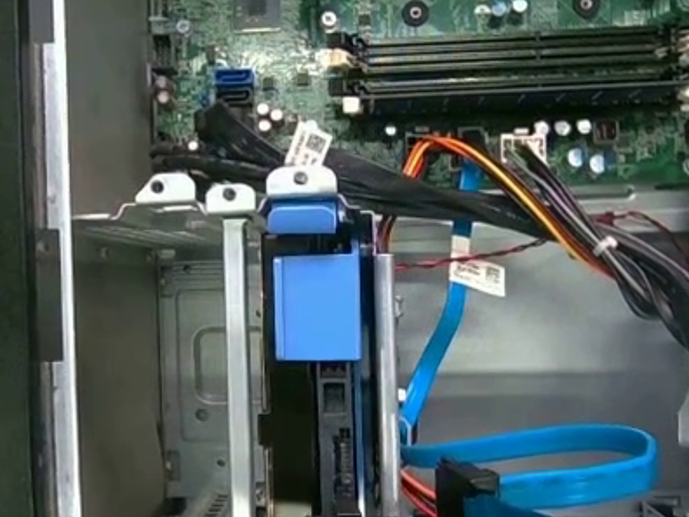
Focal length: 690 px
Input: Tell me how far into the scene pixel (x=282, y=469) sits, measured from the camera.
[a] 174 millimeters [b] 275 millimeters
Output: a
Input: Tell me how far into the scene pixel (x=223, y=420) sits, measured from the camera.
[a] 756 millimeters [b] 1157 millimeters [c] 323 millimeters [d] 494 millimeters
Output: c
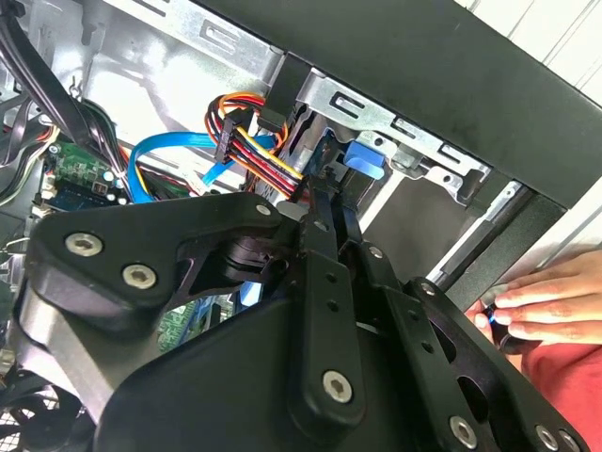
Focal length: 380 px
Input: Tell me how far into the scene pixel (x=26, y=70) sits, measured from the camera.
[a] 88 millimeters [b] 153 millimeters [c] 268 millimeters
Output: b
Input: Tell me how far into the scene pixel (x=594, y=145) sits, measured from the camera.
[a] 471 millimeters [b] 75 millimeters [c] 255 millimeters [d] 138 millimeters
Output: d
